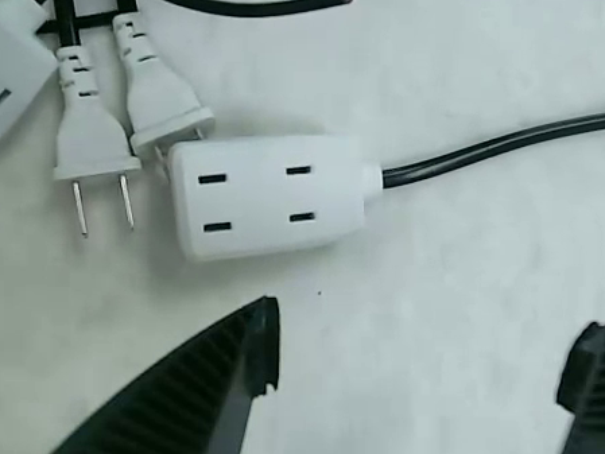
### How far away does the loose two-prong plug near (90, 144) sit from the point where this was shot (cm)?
It's roughly 18.5 centimetres from the lens.

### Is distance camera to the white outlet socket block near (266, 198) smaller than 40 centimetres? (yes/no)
yes

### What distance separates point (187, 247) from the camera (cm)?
I'd say 15.7 centimetres.

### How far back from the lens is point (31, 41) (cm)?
16.6 centimetres or so.

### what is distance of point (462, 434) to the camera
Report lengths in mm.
Point (462, 434) sits about 180 millimetres away.

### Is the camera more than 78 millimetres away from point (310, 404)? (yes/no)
yes

